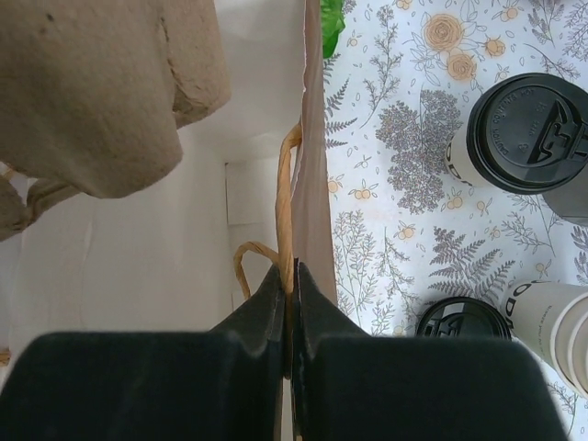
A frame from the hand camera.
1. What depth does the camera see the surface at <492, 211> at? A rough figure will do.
376 mm.
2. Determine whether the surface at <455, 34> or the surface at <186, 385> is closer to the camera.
The surface at <186, 385>.
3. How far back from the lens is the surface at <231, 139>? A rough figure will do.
348 mm.
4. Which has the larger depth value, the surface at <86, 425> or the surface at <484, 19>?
The surface at <484, 19>.
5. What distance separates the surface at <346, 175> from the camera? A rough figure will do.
389 mm.
